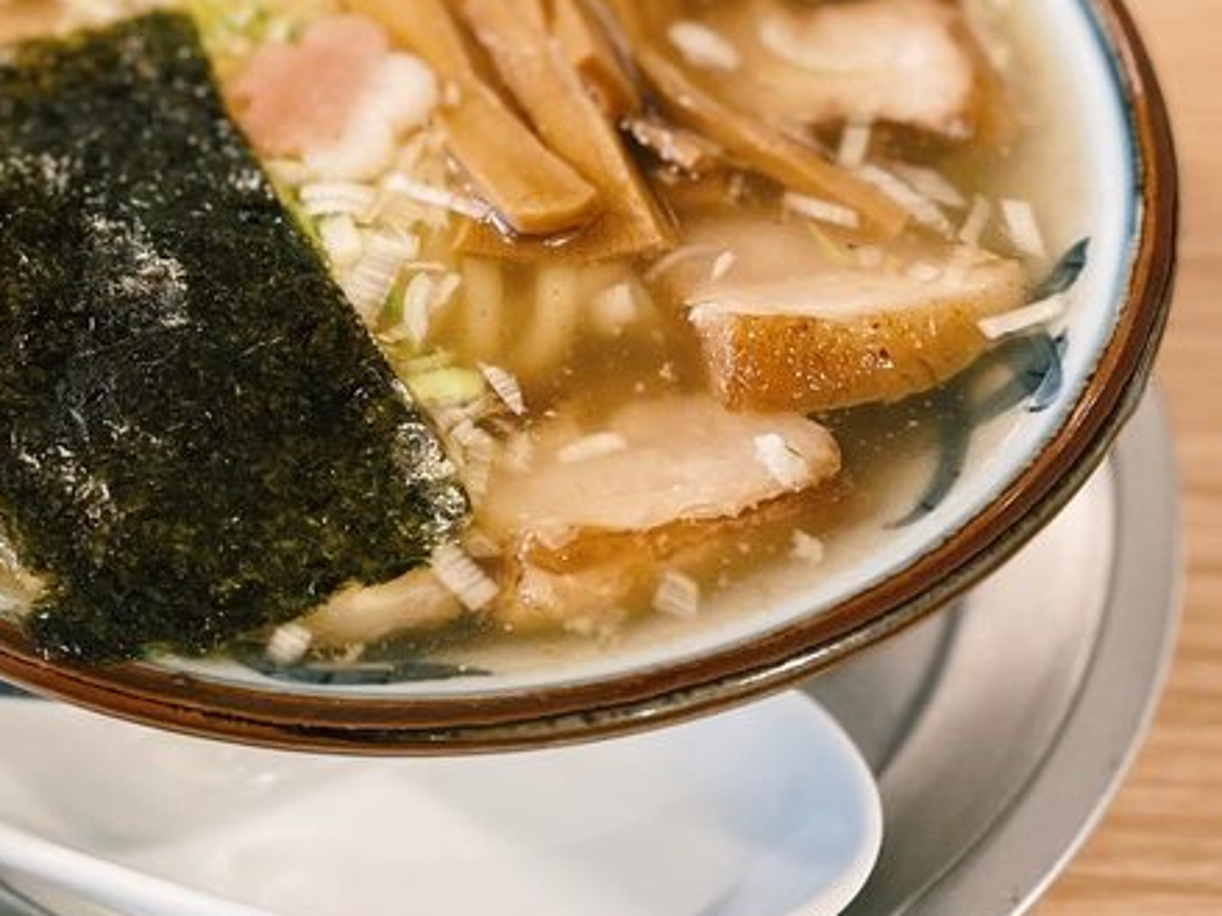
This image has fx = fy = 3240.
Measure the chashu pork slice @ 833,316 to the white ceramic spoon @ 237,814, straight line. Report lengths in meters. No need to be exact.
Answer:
0.10 m
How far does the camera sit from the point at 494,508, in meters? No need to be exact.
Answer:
0.39 m
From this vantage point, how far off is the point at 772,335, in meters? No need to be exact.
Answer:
0.40 m
